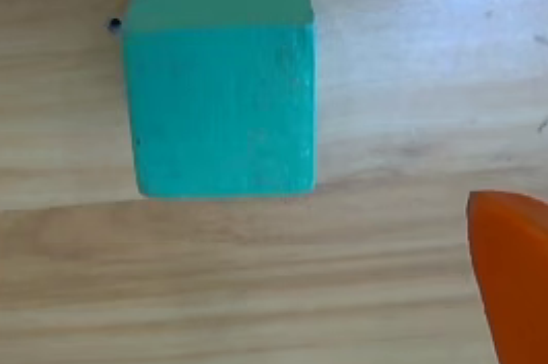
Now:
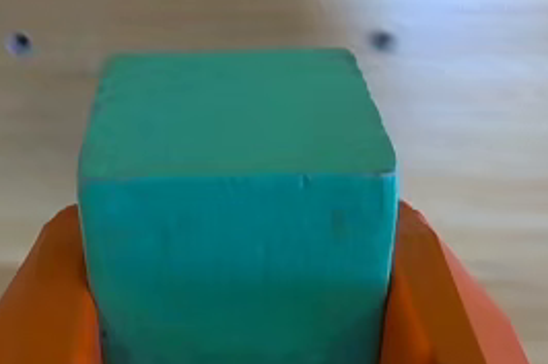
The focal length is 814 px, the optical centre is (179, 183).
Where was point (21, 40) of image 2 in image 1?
[115, 22]
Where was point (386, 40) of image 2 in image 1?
out of view
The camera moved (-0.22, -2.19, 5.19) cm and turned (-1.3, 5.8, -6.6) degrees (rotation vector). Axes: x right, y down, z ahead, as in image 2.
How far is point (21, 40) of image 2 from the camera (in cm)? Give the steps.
Same point in image 1: (115, 22)
Lens distortion: small
With the camera's turn undone = (115, 22) rotated by (1.3, -5.8, 6.6) degrees = (51, -11)
Disparity in y = -11 - 40 = -51 px
Pixels from centre = -11 - 183 = -194 px
Depth = (focal length · move down - pixels from centre · move ahead) / disparity = (814 · (-2.19) - (-194) · 5.19) / (-51) = (-1782.66 - (-1006.86)) / (-51) = -775.8 / (-51) = 15.2 cm
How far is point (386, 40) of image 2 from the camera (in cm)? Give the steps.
Same point in image 1: out of view, so can't triangulate
Depth by eye ≈ 15.0 cm
